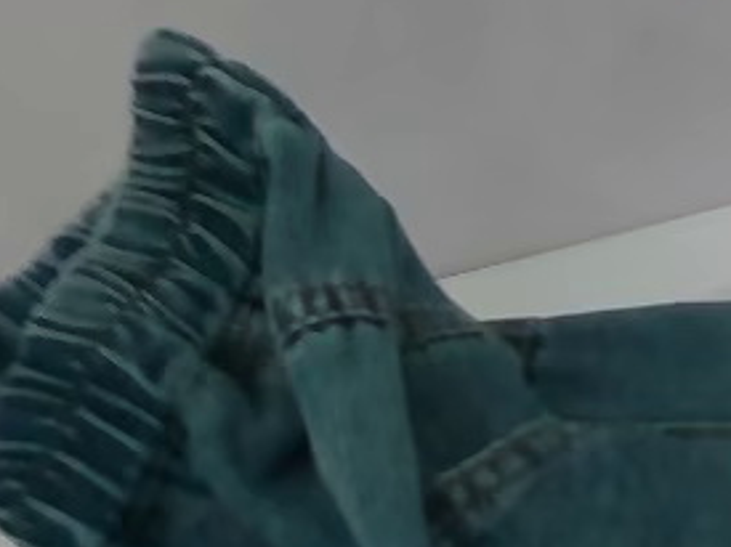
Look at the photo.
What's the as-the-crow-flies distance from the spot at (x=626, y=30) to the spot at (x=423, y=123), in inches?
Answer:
3.1in
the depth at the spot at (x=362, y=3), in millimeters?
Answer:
457mm
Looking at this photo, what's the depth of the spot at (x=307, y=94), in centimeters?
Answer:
49.7cm
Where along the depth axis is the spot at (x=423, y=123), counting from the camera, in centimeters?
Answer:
49.0cm
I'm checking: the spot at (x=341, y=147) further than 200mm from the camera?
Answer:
Yes
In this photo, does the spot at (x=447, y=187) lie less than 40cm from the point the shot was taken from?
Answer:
No
